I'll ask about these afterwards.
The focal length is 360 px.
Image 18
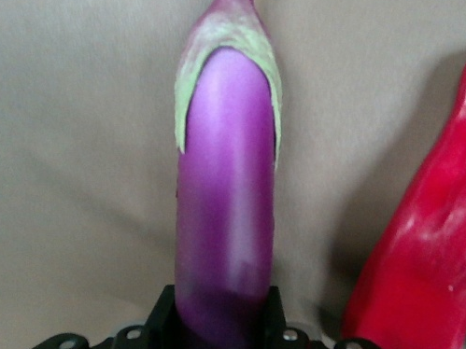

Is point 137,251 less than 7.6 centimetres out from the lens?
no

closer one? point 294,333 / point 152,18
Looking at point 294,333 and point 152,18, what sits nearer the lens is point 294,333.

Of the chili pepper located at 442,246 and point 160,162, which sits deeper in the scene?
Between point 160,162 and the chili pepper located at 442,246, the one that lies farther from the camera is point 160,162.

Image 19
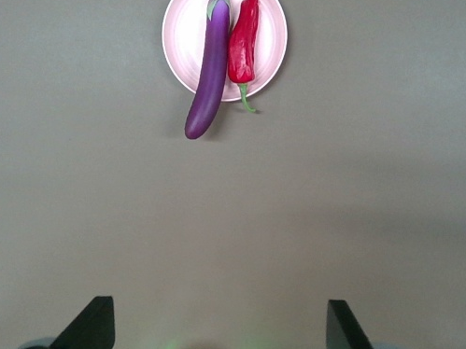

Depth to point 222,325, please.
Judging by eye, point 222,325 is 71.4 centimetres from the camera.

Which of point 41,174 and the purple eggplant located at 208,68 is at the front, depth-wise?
For point 41,174 versus the purple eggplant located at 208,68, closer to the camera is the purple eggplant located at 208,68.

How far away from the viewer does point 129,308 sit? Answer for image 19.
The depth of point 129,308 is 72.2 centimetres.

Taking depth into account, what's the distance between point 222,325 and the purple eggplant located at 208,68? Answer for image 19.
In the real scene, point 222,325 and the purple eggplant located at 208,68 are separated by 48.9 centimetres, point to point.

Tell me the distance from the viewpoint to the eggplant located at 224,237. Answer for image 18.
The eggplant located at 224,237 lies at roughly 11.7 centimetres from the camera.

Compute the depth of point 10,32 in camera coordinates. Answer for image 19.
Judging by eye, point 10,32 is 62.3 centimetres from the camera.

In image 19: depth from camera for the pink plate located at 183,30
The picture puts the pink plate located at 183,30 at a depth of 59.1 centimetres.

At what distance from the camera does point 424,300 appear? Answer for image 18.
The camera sees point 424,300 at a depth of 12.6 centimetres.

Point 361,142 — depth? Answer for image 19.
Looking through the camera, point 361,142 is about 61.6 centimetres away.

